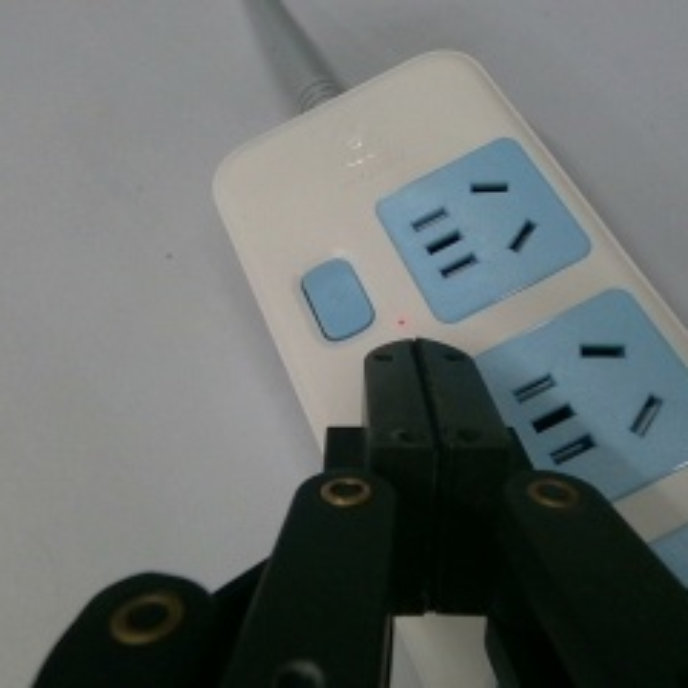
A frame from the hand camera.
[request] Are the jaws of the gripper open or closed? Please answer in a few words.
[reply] The jaws are closed.
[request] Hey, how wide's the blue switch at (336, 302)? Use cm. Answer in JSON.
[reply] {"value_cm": 1.1}
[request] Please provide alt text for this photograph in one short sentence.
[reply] A gripper is positioned over a power strip lying on a plain surface.
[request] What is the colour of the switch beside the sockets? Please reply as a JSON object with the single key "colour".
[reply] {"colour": "blue"}
